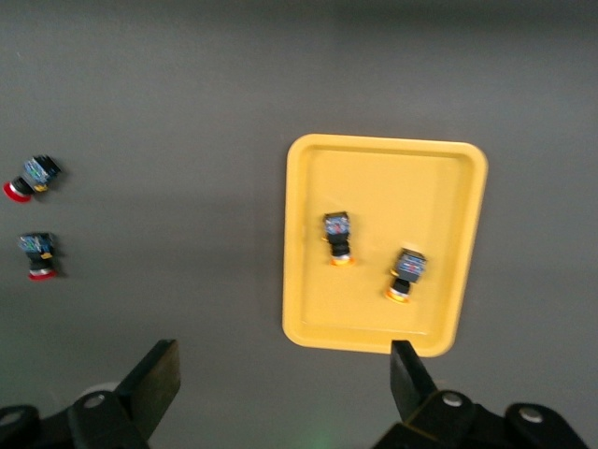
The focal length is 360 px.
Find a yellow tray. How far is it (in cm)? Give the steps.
Location: (409, 194)
Endpoints: (285, 239), (471, 251)
Span in pixels = sqrt((471 - 285)^2 + (251 - 239)^2) = 186 px
Actual span ≈ 26.8 cm
Depth = focal length * actual span / span in pixels = 360 * 26.8 / 186 = 51.9 cm
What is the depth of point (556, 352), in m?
0.579
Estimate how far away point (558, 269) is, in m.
0.538
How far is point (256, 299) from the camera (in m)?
0.602
